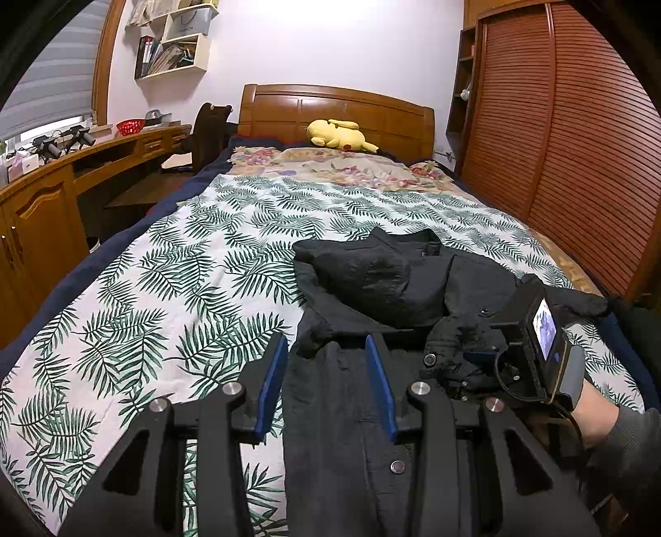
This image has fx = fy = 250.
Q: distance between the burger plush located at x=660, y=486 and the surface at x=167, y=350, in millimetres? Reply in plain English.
I'd need a view that shows the burger plush, and this one doesn't.
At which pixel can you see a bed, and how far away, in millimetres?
x=173, y=298, 344 millimeters
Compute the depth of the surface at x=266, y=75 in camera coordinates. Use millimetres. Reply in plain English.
1381 millimeters or so.
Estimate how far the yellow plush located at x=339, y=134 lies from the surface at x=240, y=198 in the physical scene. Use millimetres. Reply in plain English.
Straight line: 1031 millimeters.
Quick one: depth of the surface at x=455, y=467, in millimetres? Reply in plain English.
Roughly 43 millimeters.
